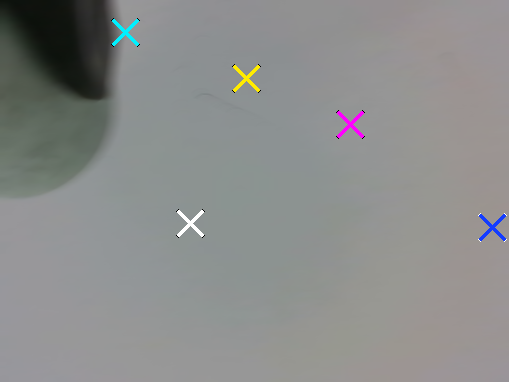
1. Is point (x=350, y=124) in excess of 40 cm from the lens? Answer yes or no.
Yes
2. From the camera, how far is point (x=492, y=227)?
Roughly 43.1 cm
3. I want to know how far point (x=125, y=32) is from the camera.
Roughly 61.4 cm
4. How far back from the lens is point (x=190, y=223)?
Roughly 56.7 cm
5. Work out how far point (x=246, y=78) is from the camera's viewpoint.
Roughly 54.6 cm
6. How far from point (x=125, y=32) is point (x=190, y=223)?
Roughly 25.8 cm
